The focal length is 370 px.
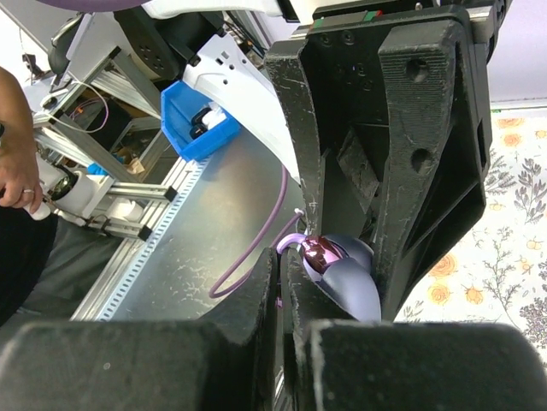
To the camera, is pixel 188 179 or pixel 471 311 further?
pixel 188 179

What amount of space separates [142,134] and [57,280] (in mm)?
2032

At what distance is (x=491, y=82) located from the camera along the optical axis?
0.614 metres

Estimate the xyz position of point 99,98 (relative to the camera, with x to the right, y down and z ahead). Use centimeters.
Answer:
(-108.9, -66.6, 233.6)

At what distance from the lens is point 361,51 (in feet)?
0.452

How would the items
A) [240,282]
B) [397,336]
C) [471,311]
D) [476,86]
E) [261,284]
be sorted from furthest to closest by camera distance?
[240,282], [471,311], [476,86], [261,284], [397,336]

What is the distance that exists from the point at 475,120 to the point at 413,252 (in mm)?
60

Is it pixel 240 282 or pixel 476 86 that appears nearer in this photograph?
pixel 476 86

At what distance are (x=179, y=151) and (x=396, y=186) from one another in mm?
761

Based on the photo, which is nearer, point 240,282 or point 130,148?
point 240,282

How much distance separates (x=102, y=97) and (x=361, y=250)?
8.336 feet

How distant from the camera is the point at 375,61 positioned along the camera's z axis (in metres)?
0.138

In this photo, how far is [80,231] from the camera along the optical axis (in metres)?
0.915

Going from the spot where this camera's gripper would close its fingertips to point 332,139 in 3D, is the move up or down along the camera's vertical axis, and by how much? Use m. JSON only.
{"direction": "up", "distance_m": 0.050}

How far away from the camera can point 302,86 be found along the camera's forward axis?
0.490ft

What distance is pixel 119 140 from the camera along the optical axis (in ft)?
8.529

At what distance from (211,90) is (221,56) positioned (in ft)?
0.124

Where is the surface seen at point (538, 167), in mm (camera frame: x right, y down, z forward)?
(353, -51, 479)

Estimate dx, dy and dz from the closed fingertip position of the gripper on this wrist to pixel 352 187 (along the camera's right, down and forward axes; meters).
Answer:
(0.037, -0.029, 0.036)

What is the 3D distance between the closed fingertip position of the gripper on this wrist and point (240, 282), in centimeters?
47.9

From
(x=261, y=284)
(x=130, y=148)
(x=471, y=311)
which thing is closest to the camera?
(x=261, y=284)

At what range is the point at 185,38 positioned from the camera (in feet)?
1.296

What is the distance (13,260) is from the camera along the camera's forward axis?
2.540ft

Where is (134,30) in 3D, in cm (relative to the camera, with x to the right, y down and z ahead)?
(-14.2, -17.8, 38.0)

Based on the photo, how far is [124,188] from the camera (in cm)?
95.4

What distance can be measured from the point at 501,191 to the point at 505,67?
0.775 ft

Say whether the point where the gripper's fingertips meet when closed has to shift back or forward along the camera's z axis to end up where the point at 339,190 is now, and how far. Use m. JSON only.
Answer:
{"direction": "forward", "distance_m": 0.028}
